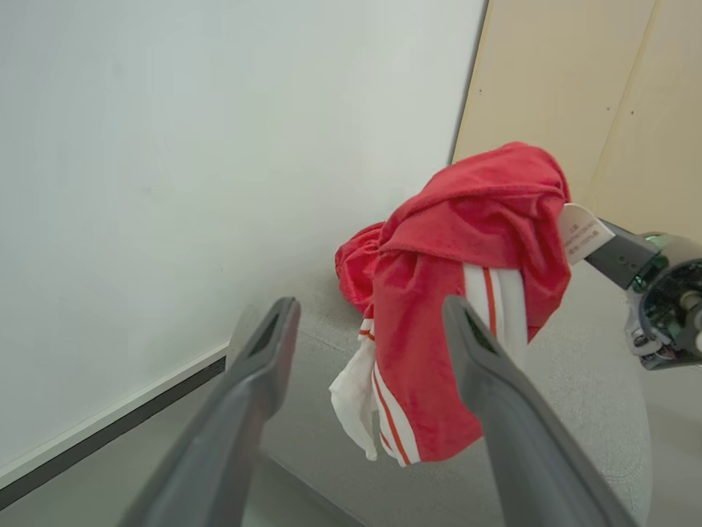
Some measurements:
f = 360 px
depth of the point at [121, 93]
49.1 cm

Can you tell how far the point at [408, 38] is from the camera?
105.7 cm

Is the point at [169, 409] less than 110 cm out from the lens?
yep

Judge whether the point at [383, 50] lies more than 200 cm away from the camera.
nope

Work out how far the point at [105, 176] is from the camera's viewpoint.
50.5 cm

